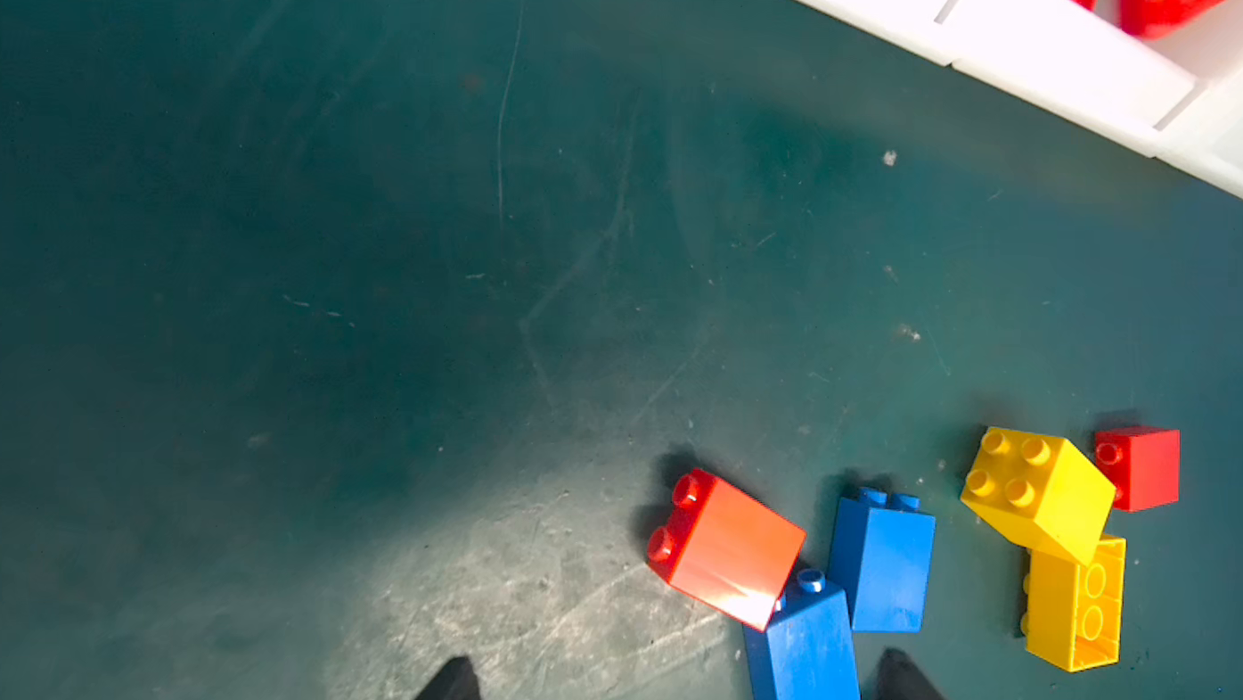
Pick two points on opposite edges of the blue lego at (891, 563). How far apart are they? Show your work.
True span ≈ 3.6 cm
Opposite edges: (830, 555), (929, 568)
Span in pixels = √((929 - 830)² + (568 - 555)²) = 100 px
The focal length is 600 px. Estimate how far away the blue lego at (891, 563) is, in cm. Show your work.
Depth = focal length · true span / span in pixels = 600 · 3.6 / 100 = 21.6 cm
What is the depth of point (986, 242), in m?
0.242
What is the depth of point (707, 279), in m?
0.188
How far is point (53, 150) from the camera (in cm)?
12.4
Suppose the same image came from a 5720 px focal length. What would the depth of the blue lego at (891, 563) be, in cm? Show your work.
Depth = focal length · true span / span in pixels = 5720 · 3.6 / 100 = 205.9 cm
